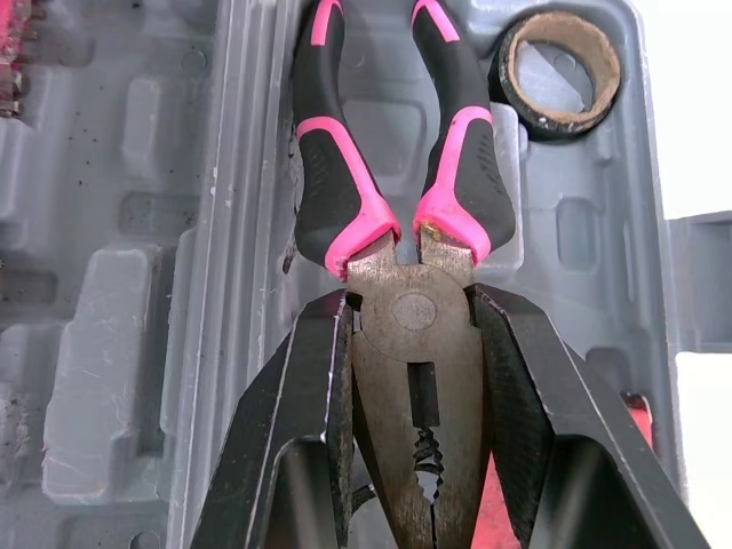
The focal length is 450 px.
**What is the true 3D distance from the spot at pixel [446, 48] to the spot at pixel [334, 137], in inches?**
2 in.

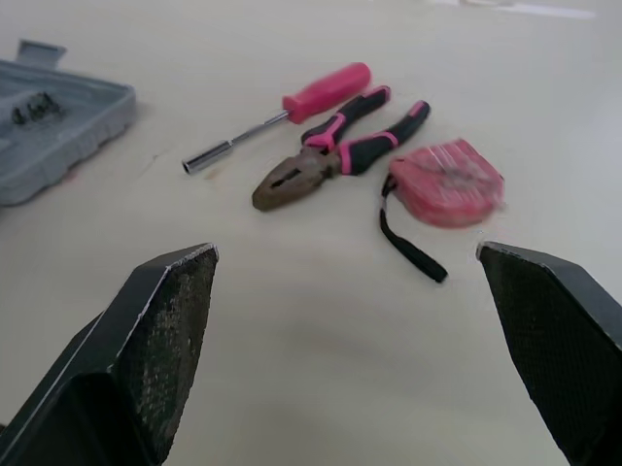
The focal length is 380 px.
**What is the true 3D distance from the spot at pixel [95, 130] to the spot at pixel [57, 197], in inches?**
2 in.

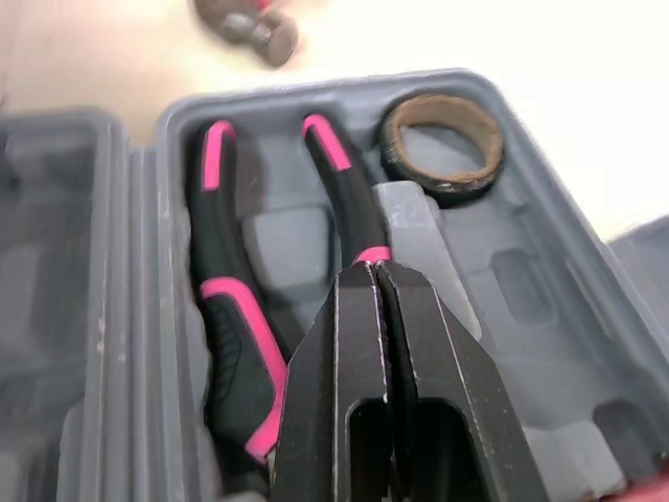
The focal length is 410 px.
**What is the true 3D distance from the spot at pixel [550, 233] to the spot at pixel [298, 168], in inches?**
3 in.

